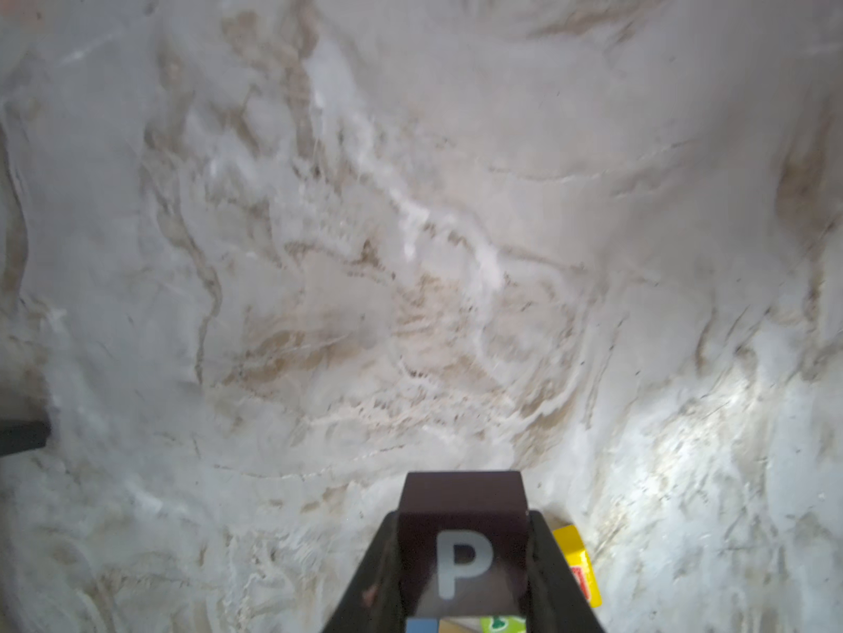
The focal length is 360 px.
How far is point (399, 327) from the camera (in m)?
0.179
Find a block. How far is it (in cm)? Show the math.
Pixel: (462, 512)
Opposite edges: (399, 545), (527, 543)
Size in the image = √((527 − 399)² + (545 − 543)²) = 128 px
Real size ≈ 2.9 cm
Depth = focal length × real size / size in the image = 360 × 2.9 / 128 = 8.2 cm
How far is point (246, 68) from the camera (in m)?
0.172
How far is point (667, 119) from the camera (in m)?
0.172
